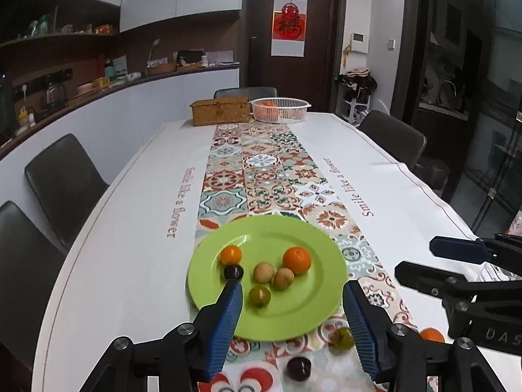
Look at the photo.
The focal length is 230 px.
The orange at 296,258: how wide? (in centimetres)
3.8 centimeters
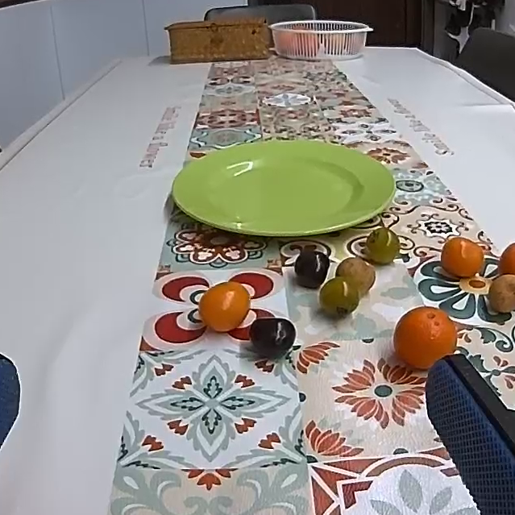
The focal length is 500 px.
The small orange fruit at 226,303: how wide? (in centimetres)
3.3 centimeters
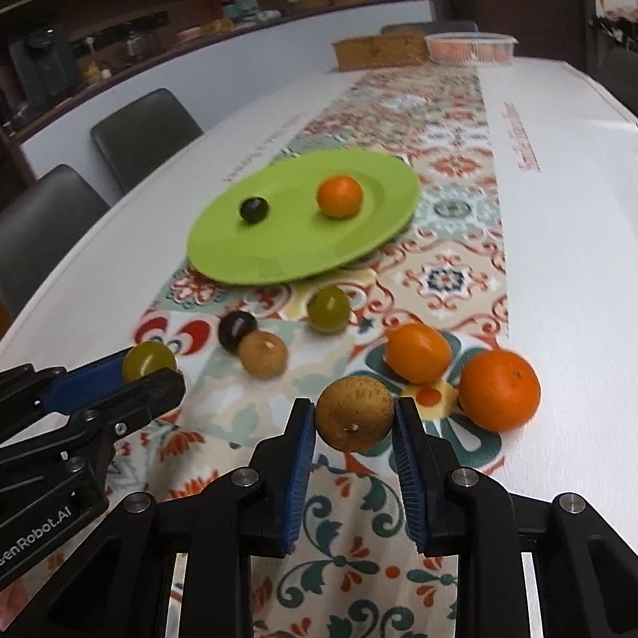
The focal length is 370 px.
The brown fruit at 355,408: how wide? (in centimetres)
2.5 centimeters
